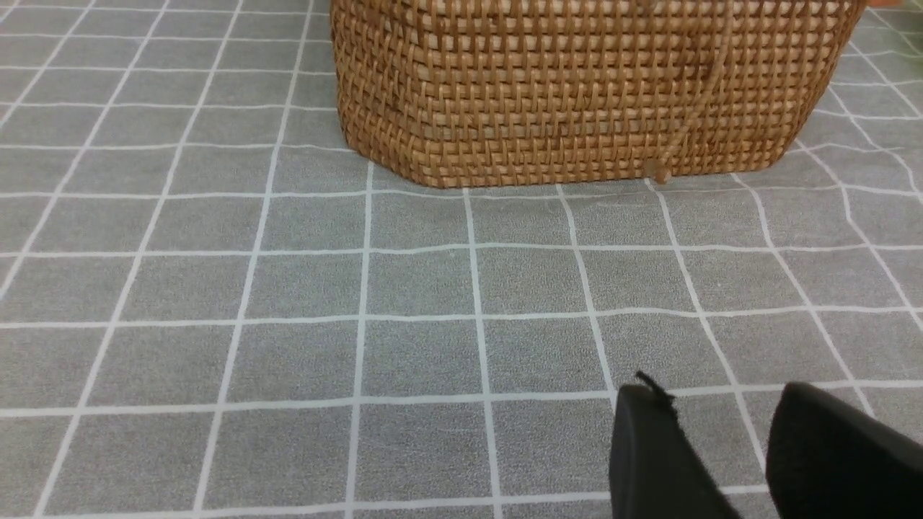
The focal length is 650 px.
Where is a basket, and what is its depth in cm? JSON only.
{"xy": [505, 92], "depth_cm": 29.8}
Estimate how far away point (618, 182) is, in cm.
33.9
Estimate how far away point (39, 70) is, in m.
0.392
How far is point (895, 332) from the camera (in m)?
0.276
